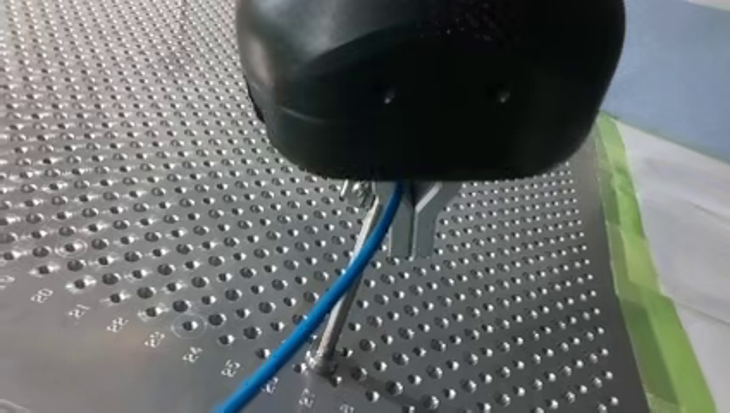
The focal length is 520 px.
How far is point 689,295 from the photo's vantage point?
43.7 centimetres

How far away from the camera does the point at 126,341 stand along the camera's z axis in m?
0.252

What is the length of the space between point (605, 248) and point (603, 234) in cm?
2.3

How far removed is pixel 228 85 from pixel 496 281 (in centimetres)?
30.6

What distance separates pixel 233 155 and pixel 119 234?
0.120 metres

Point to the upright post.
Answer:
(340, 314)

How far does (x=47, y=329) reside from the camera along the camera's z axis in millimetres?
244

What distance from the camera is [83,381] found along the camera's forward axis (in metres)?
0.230

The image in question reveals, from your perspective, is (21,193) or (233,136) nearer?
(21,193)

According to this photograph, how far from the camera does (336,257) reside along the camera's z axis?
0.345 metres

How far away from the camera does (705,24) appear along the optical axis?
0.976 meters

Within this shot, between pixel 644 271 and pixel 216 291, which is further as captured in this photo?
pixel 644 271

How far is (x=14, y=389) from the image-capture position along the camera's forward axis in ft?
0.716

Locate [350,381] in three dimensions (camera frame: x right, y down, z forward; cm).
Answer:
(-1.1, 8.2, 27.0)

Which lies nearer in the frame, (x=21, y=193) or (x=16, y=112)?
(x=21, y=193)

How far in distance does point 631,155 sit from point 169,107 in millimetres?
543

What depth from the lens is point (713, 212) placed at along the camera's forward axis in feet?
2.005

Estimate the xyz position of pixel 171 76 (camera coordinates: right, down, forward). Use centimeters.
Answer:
(-18.0, -13.2, 47.3)
